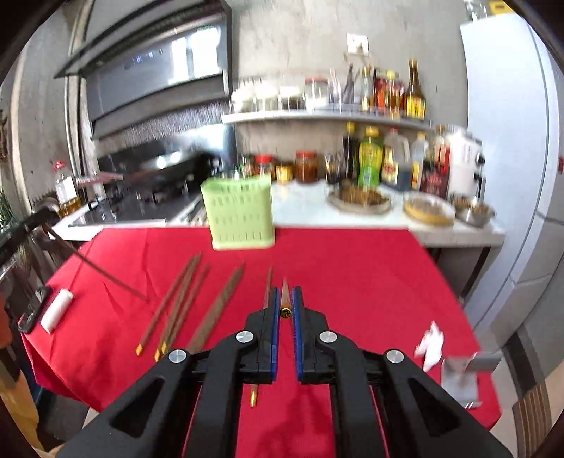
The holder seen at (239,215) from the crumpled tissue seen at (429,345), distance?
a. 399 millimetres b. 245 millimetres

a. 399 millimetres

What is the depth value of the crumpled tissue seen at (429,345)?
a. 95 millimetres b. 208 millimetres

b. 208 millimetres

the depth at the spot at pixel (335,66)?
a. 246 millimetres b. 639 millimetres c. 397 millimetres

b. 639 millimetres

